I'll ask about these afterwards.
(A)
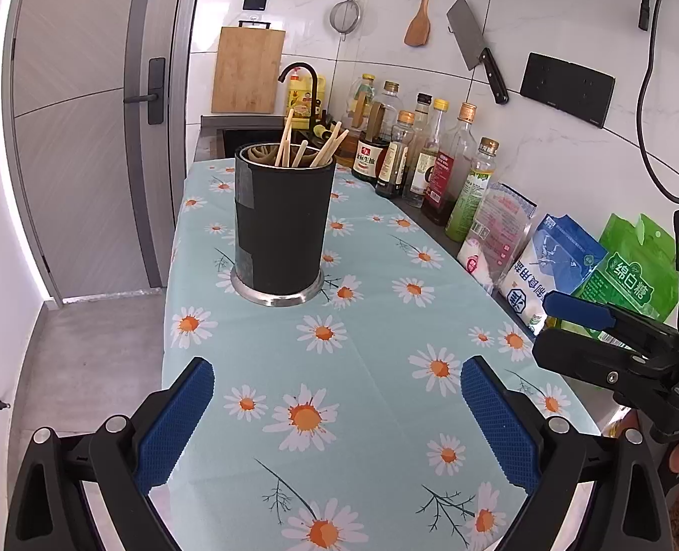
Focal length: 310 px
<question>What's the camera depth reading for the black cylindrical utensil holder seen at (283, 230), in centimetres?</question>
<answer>Estimated at 30.9 centimetres.</answer>
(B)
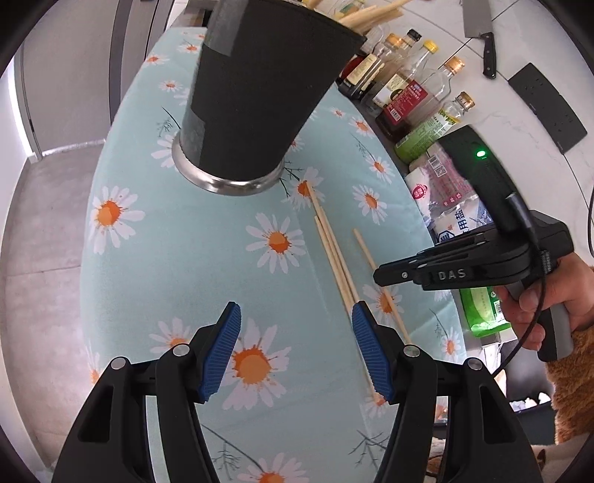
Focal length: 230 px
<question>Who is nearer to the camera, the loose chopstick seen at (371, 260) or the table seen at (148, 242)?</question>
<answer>That would be the table.</answer>
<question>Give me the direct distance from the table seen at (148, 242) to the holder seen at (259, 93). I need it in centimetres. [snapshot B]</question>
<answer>approx 13.1 centimetres</answer>
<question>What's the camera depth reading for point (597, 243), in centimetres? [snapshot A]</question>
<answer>31.0 centimetres.</answer>
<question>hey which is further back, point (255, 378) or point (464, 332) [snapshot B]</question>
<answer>Looks like point (464, 332).</answer>
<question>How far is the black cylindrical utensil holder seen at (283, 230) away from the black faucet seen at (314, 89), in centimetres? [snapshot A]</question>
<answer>I'd say 95.3 centimetres.</answer>
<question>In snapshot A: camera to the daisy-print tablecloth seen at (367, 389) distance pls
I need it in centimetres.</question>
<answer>About 28.6 centimetres.</answer>
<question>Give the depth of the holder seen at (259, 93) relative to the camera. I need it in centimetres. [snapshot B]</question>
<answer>Somewhere near 11.7 centimetres.</answer>
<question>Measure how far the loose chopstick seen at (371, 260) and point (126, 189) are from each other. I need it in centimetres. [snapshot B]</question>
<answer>About 25.5 centimetres, straight-line.</answer>
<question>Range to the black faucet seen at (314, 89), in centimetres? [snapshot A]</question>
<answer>Maybe 100.6 centimetres.</answer>
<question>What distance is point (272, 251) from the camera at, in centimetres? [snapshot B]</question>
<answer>About 19.4 centimetres from the camera.</answer>
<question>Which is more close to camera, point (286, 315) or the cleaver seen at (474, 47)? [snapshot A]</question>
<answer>Pretty sure it's point (286, 315).</answer>
